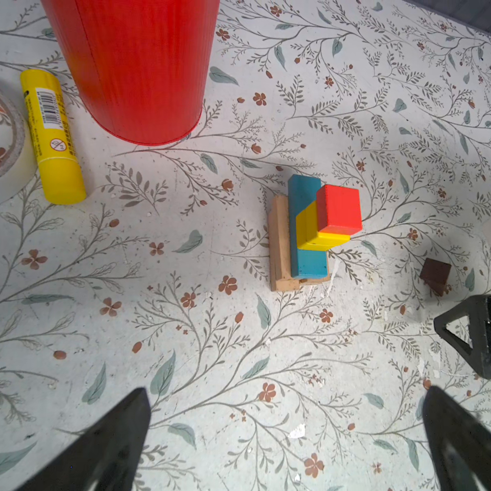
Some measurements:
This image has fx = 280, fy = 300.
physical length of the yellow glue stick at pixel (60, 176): 4.0 inches
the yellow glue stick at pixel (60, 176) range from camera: 8.1 inches
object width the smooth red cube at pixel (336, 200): 1.3 inches
